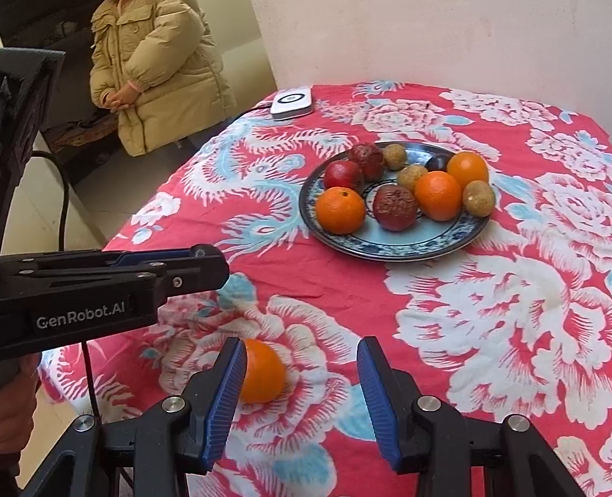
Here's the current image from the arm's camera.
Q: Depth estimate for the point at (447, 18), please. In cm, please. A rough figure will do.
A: 32 centimeters
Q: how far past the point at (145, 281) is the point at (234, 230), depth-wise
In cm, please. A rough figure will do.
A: 15 centimeters
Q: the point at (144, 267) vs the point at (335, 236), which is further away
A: The point at (335, 236)
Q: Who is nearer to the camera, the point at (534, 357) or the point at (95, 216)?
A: The point at (534, 357)
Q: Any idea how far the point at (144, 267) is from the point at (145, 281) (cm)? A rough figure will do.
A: 2 centimeters
